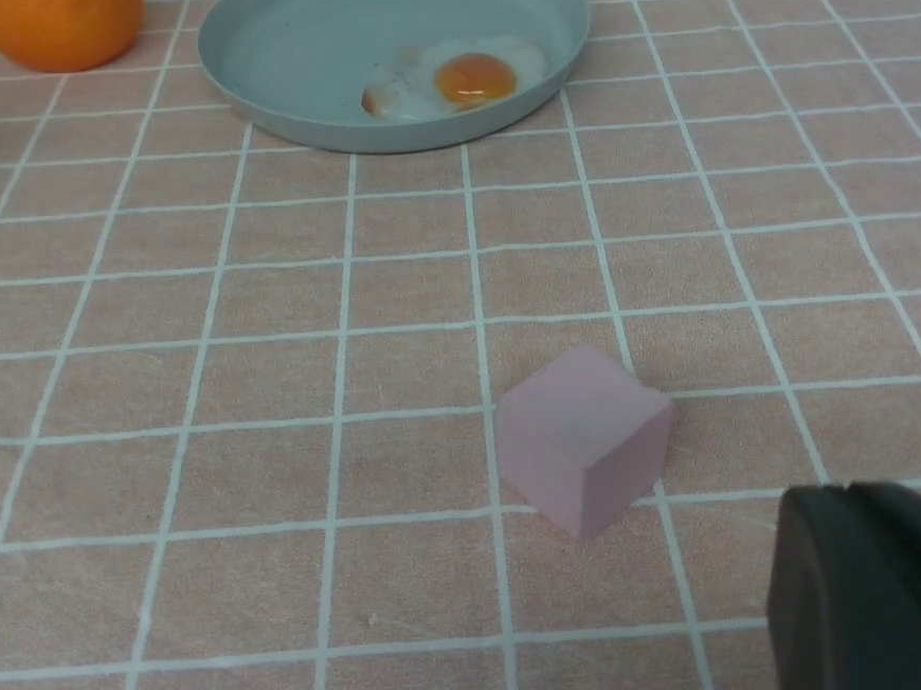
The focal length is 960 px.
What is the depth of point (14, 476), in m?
0.295
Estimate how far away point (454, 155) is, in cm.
41.0
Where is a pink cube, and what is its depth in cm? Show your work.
Pixel: (582, 421)
Edge pixels: (523, 381), (644, 492)
Size in pixels = √((644 - 523)² + (492 - 381)²) = 164 px
True size ≈ 4.7 cm
Distance = focal length · true size / size in pixels = 960 · 4.7 / 164 = 27.5 cm
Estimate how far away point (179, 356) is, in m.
0.330
